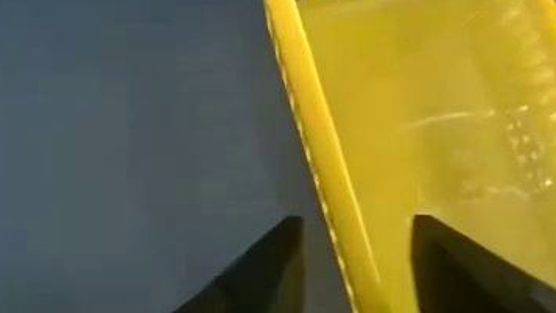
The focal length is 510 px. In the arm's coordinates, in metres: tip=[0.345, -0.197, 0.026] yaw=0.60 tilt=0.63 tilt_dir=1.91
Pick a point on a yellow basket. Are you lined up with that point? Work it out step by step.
Yellow basket: pixel (552, 77)
Going straight down, the gripper lands at: (344, 255)
Gap right in the picture ≈ 0.068 m
Gap up in the picture ≈ 0.057 m
Picture right, in the arm's axes = (cos(yaw), sin(yaw)) = (cos(0.60), sin(0.60)) = (0.825, 0.565)
Picture up, in the arm's axes = (-sin(yaw), cos(yaw)) = (-0.565, 0.825)
Move = gap right × picture right + gap up × picture up = 0.068 × (0.825, 0.565) + 0.057 × (-0.565, 0.825) = (0.024, 0.085) m
Target = tip + move = (0.345, -0.197) + (0.024, 0.085) = (0.369, -0.112) m
Distance to move = √(0.024² + 0.085²) = 0.088 m
Lined up (within 0.02 m)? 0.088 ≥ 0.02, so no
